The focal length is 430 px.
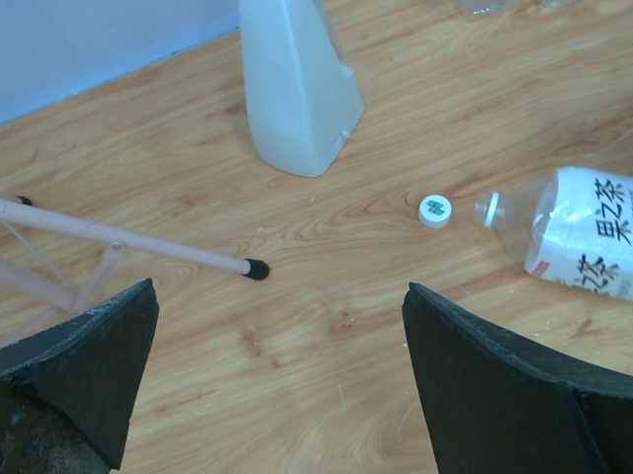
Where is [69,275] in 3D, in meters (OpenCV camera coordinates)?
(-0.277, 0.043, 0.457)

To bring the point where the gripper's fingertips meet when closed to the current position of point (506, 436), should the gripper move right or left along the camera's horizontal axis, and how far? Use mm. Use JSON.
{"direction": "right", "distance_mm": 50}

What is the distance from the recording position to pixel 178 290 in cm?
43.0

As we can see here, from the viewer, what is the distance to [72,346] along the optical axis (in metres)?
0.085

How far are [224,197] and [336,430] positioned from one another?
26.4 centimetres

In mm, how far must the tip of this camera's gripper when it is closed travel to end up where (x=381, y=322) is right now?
257

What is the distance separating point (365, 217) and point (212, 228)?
0.163 m

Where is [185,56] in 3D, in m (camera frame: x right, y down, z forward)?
(-0.181, -0.249, 0.578)

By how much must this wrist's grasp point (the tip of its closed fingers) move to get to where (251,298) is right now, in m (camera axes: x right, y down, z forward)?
(-0.051, 0.042, 0.267)

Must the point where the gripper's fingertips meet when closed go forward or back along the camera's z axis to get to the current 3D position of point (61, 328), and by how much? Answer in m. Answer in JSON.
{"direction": "back", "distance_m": 0.055}

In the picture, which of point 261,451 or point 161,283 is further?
point 161,283

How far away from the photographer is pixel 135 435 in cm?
37.6

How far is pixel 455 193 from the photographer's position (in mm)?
432

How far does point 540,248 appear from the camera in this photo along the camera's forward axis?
34.3 cm

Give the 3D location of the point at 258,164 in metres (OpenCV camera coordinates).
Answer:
(-0.066, -0.082, 0.482)

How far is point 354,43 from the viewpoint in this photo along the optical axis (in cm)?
53.7

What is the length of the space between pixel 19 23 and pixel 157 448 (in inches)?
20.59

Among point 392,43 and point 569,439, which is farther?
point 392,43

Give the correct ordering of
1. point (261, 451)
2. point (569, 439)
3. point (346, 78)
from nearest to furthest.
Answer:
point (569, 439)
point (261, 451)
point (346, 78)

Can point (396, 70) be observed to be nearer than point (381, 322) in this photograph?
No

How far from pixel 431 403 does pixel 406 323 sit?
2.9 cm

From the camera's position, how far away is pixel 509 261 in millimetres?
396

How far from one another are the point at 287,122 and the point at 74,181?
11.81 inches

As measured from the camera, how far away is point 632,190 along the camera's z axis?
33.4 centimetres

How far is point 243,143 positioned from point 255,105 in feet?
0.317

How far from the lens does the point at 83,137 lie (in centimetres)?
54.3

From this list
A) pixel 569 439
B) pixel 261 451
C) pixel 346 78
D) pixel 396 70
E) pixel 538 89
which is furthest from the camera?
pixel 396 70
